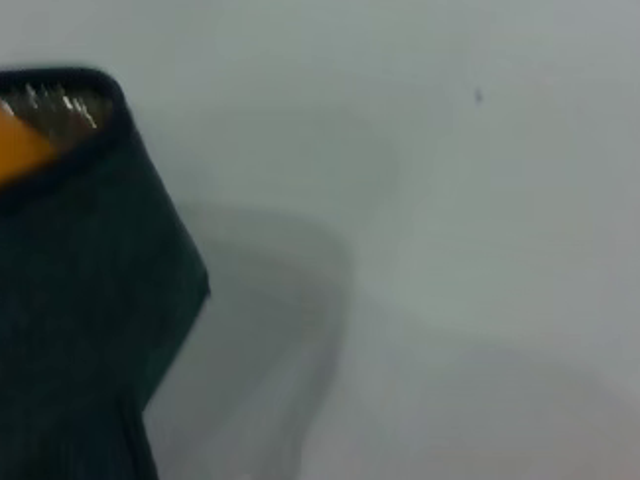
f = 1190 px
[request] How far away does the spot at pixel [288, 128] sit from the point where this was shot?
(1) 0.373 m
(2) 0.545 m
(3) 0.175 m
(4) 0.255 m
[reply] 1
[request] What is the Euclidean distance between the spot at pixel [288, 128] and the spot at pixel [554, 437]?
(1) 0.054 m
(2) 0.129 m
(3) 0.035 m
(4) 0.083 m
[reply] 2
[request] Identify whichever of the spot at pixel [554, 437] and the spot at pixel [473, 60] lies farther from the camera.
(1) the spot at pixel [554, 437]
(2) the spot at pixel [473, 60]
[reply] 2
[request] If I'm looking through this camera, how far away is the spot at pixel [203, 227]?
(1) 0.710 m
(2) 0.361 m
[reply] 2
[request] Looking at this photo, what's the depth of the spot at pixel [625, 414]?
(1) 0.309 m
(2) 0.166 m
(3) 1.067 m
(4) 0.574 m
[reply] 1
[request] Next, the distance between the spot at pixel [512, 333] and the spot at pixel [203, 227].
(1) 0.023 m
(2) 0.048 m
(3) 0.099 m
(4) 0.011 m
[reply] 3
[request] Give me the direct distance from the spot at pixel [473, 60] to the spot at pixel [621, 307].
(1) 0.096 m
(2) 0.191 m
(3) 0.048 m
[reply] 1
[request] Along the viewing direction, how far away is the spot at pixel [512, 333]?
(1) 0.539 m
(2) 0.325 m
[reply] 2
